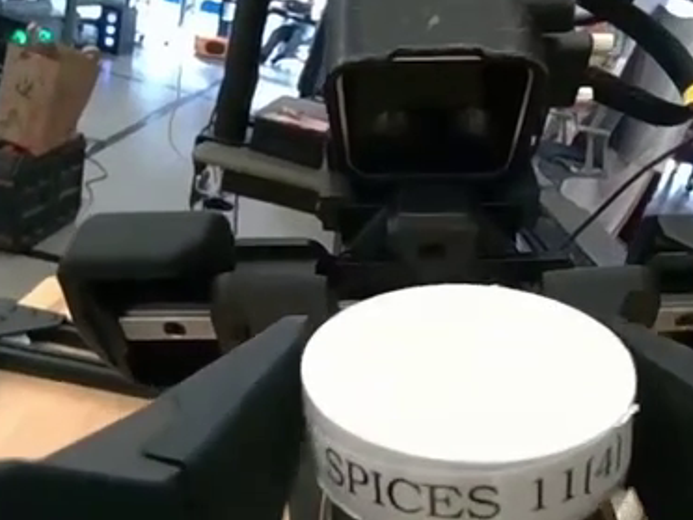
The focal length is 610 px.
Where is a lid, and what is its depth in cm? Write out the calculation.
Location: (470, 381)
Opposite edges: (308, 415), (630, 415)
Apparent size = 630 - 308 = 322 px
True size ~ 3.7 cm
Depth = focal length * true size / apparent size = 610 * 3.7 / 322 = 7.0 cm
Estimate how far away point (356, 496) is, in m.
0.069
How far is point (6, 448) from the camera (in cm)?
47.1
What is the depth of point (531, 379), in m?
0.073
